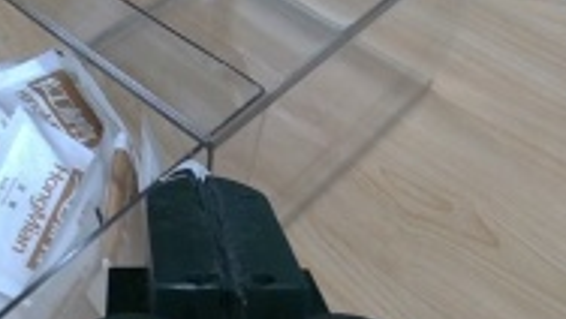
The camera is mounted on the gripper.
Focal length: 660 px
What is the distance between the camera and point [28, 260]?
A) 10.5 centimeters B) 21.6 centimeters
B
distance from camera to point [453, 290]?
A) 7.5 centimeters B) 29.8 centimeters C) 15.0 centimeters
B
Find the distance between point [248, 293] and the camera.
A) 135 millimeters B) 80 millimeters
B
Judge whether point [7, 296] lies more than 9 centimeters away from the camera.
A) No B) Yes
B
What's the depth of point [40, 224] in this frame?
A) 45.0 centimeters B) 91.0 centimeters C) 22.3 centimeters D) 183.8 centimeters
C
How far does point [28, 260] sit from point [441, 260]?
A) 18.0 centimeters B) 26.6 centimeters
A
